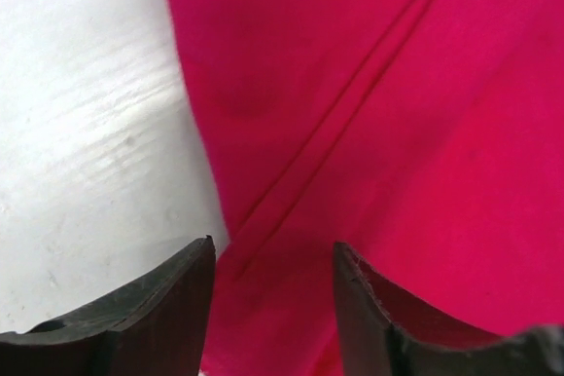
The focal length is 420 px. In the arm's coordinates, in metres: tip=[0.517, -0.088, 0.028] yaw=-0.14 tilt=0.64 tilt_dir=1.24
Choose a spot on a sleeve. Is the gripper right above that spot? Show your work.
Sleeve: pixel (285, 352)
Spot straight below the gripper: (270, 241)
Offset right in the image ≈ 0.005 m
Offset up in the image ≈ -0.045 m
Image right, in the arm's axes = (cos(yaw), sin(yaw)) = (cos(-0.14), sin(-0.14)) = (0.990, -0.140)
Image up, in the arm's axes = (-sin(yaw), cos(yaw)) = (0.140, 0.990)
Move = offset right · image right + offset up · image up = 0.005 · (0.990, -0.140) + (-0.045) · (0.140, 0.990) = (-0.001, -0.045) m
Goal = tip + move = (0.517, -0.088) + (-0.001, -0.045) = (0.516, -0.133) m
Length of the move = √((-0.001)² + (-0.045)²) = 0.045 m
Lined up (within 0.02 m)? 0.045 ≥ 0.02, so no
